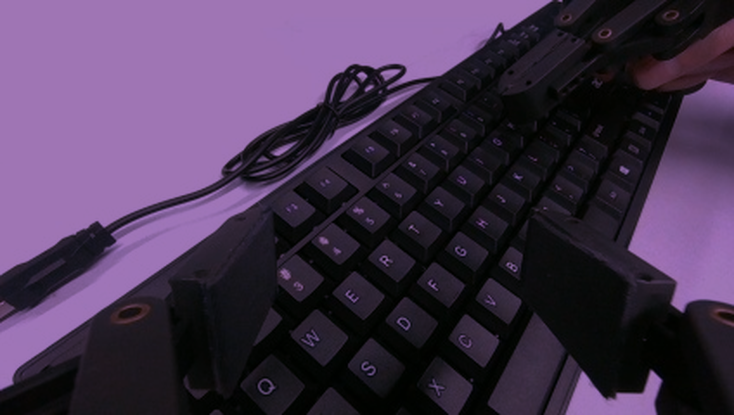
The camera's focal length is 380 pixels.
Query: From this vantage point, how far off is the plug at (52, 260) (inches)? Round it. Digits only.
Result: 5
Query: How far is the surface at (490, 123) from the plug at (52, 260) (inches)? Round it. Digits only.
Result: 8
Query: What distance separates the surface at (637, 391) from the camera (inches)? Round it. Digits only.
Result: 3
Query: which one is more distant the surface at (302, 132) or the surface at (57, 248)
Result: surface at (302, 132)
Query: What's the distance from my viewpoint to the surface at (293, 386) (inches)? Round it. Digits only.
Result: 4
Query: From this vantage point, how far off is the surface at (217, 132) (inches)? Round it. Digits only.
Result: 8
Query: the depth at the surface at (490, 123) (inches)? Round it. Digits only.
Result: 8
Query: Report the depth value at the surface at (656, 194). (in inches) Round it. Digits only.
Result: 8
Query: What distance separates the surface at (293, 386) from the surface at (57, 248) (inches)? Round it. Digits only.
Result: 4
